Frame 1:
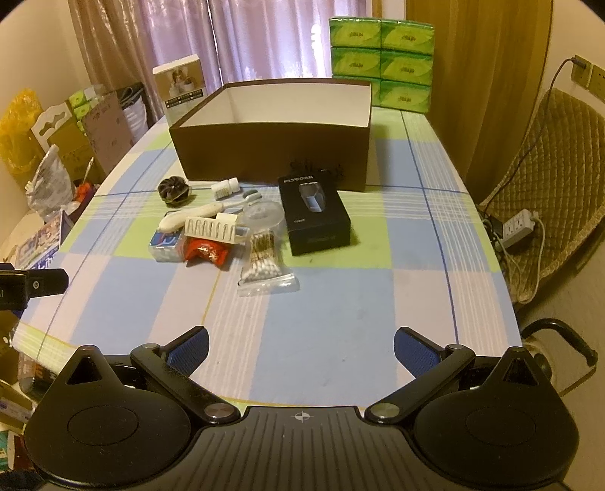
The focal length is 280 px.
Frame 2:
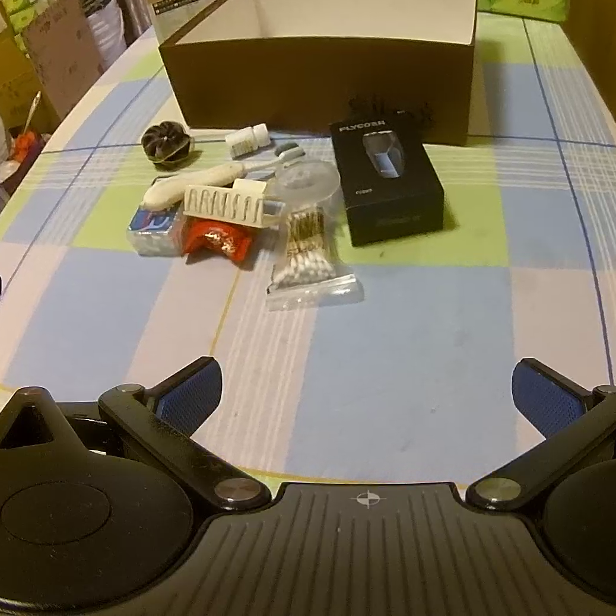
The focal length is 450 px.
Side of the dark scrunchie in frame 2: left.
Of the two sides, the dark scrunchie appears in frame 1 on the left.
